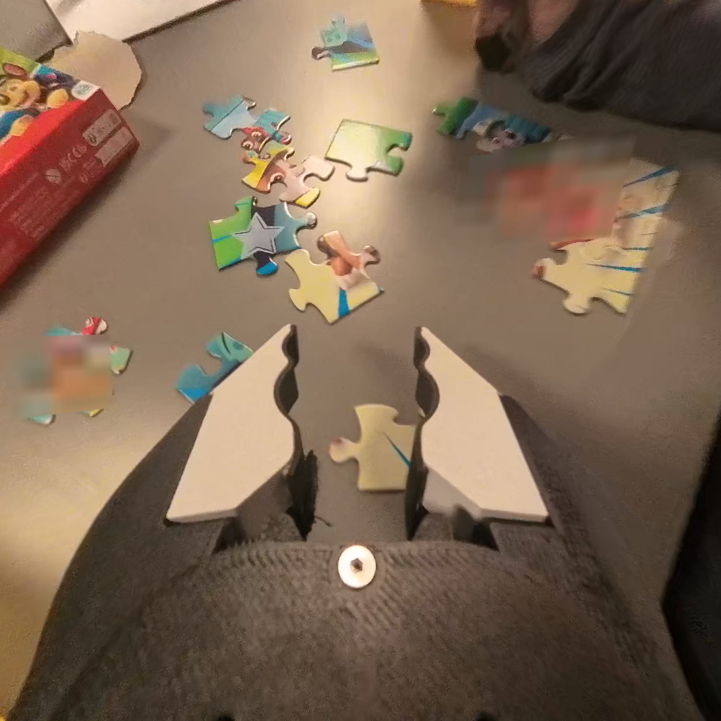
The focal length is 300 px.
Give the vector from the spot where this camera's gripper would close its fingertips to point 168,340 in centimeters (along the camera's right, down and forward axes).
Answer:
(-12.2, 0.3, 4.1)

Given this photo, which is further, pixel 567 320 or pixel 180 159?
pixel 180 159

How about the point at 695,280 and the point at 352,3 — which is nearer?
the point at 695,280

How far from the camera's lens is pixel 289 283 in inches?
8.03

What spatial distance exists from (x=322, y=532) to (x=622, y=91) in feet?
1.211

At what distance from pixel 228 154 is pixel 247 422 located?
0.251 metres

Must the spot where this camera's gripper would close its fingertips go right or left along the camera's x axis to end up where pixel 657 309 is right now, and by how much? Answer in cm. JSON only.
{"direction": "right", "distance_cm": 18.7}

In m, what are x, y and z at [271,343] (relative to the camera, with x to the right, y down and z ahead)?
(-0.035, -0.007, 0.118)

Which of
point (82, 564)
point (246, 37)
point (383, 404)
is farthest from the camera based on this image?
point (246, 37)

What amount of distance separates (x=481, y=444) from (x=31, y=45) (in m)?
0.512

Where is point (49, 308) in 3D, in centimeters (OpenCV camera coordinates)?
(-20.7, -3.5, 20.1)

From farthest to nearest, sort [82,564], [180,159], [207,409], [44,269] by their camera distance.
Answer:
[180,159] → [44,269] → [207,409] → [82,564]

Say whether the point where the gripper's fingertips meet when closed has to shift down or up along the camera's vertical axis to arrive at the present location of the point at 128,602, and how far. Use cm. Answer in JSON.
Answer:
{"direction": "down", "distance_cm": 5.4}

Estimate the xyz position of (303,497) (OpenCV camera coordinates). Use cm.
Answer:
(-3.0, 7.3, 16.2)

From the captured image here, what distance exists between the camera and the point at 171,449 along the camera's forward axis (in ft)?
0.245

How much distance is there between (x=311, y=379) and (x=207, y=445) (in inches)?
4.25

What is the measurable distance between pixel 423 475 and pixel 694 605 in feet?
0.648

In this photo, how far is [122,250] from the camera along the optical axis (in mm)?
214

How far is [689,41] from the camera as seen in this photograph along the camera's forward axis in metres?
0.198

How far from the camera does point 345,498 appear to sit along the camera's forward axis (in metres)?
0.163

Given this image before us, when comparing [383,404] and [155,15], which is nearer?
[383,404]

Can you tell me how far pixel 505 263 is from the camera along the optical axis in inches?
8.04

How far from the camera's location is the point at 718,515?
15.8cm

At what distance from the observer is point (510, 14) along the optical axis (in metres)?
0.221

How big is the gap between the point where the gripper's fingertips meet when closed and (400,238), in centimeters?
9.7

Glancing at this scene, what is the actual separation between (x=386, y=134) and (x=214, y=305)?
0.625 feet

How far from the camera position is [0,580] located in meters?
0.154
